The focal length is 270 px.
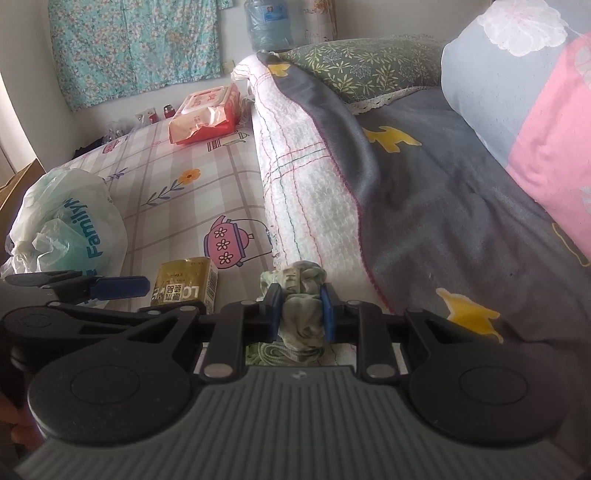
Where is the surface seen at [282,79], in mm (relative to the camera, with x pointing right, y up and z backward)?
(-29, 233, -393)

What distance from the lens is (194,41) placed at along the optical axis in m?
1.43

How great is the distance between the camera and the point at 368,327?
0.08 meters

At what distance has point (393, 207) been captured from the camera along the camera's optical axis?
0.755ft

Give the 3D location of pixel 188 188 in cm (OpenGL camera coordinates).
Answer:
(-15.5, 5.5, -36.1)

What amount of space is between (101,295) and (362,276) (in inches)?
7.93

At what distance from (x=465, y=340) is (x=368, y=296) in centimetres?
10.5

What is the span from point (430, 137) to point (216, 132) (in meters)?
0.34

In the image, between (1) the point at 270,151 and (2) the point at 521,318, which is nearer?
(2) the point at 521,318

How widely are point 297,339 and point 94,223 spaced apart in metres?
0.29

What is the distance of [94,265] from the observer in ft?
0.81

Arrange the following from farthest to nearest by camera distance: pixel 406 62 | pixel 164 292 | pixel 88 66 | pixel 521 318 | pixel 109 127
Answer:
pixel 109 127 > pixel 88 66 > pixel 406 62 > pixel 164 292 > pixel 521 318

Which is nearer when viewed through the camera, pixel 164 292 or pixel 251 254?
pixel 164 292

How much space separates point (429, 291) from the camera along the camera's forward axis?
168 millimetres

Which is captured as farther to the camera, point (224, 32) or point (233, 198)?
point (224, 32)

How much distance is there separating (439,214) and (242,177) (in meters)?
0.24

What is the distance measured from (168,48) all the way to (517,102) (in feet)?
6.36

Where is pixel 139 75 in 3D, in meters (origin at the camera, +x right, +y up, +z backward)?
(-1.090, 1.034, -1.449)

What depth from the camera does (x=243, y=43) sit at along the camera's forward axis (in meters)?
1.54

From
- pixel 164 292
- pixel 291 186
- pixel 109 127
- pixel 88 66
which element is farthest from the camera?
pixel 109 127

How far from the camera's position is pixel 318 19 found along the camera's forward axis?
1.41m

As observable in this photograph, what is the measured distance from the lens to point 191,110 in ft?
1.42

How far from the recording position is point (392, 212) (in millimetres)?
224
